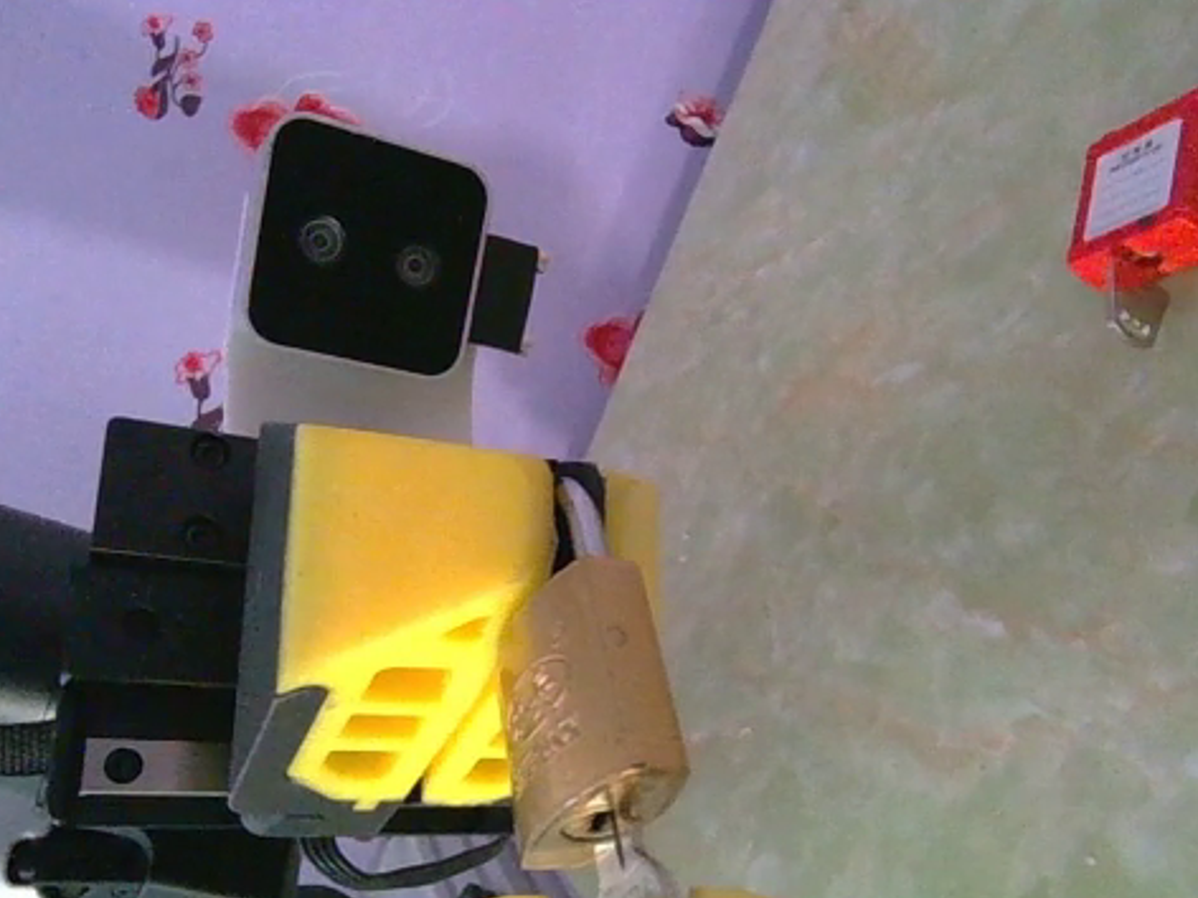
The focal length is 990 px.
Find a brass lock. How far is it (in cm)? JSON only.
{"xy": [590, 721], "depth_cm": 9.4}
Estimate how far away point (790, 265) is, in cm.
49.8
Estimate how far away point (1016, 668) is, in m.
0.288
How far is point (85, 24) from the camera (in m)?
0.599
